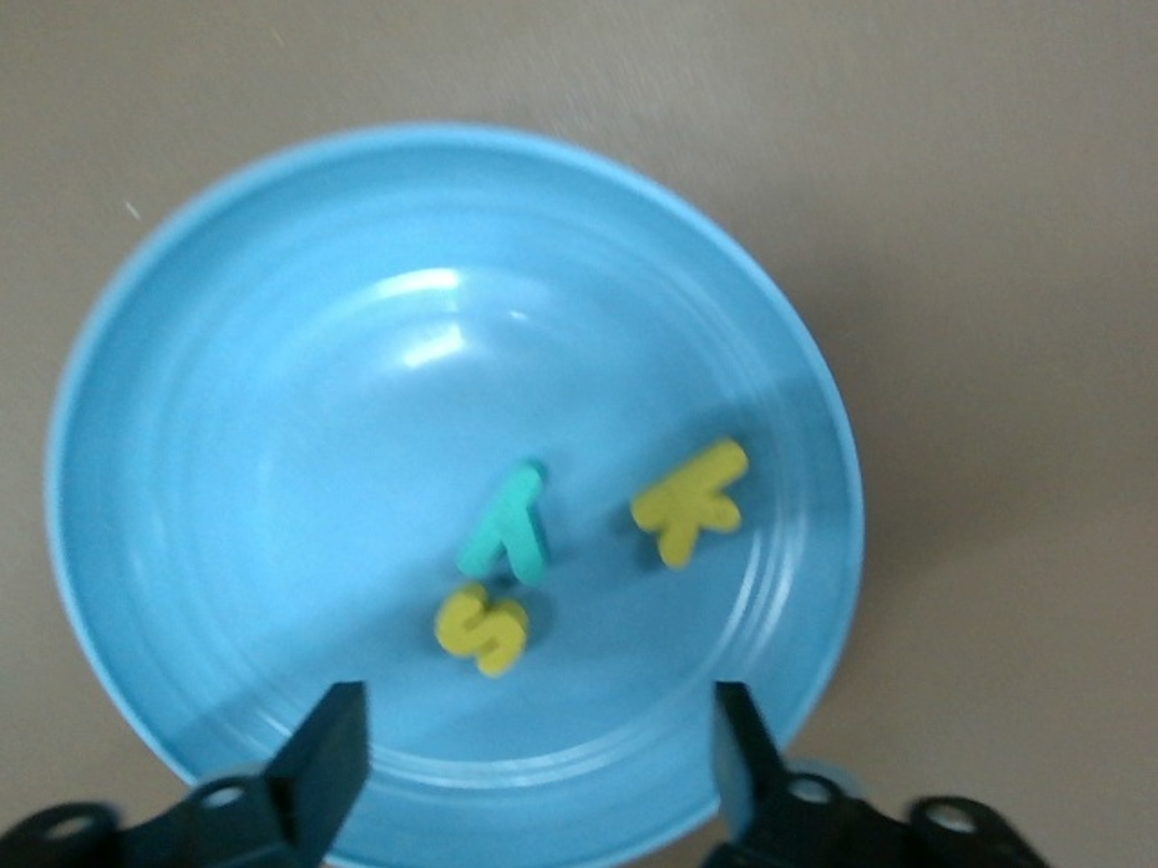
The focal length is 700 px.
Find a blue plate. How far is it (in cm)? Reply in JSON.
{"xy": [218, 362], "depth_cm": 17.4}
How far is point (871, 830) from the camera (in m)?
0.105
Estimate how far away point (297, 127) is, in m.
0.171
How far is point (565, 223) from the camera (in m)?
0.164
